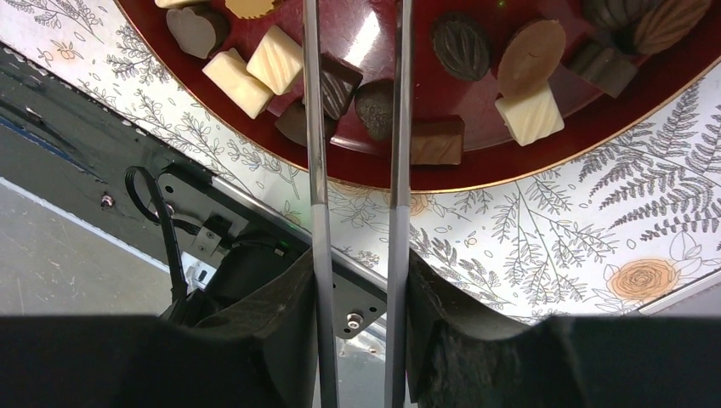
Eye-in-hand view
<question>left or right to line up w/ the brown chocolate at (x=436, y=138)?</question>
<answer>Right</answer>
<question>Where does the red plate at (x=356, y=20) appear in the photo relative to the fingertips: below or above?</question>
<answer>Above</answer>
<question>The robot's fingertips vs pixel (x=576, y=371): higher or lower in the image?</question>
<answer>Higher</answer>
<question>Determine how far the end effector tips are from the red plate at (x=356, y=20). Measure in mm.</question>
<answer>Approx. 120 millimeters</answer>
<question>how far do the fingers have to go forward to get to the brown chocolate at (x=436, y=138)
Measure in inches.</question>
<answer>Approx. 3.0 inches</answer>
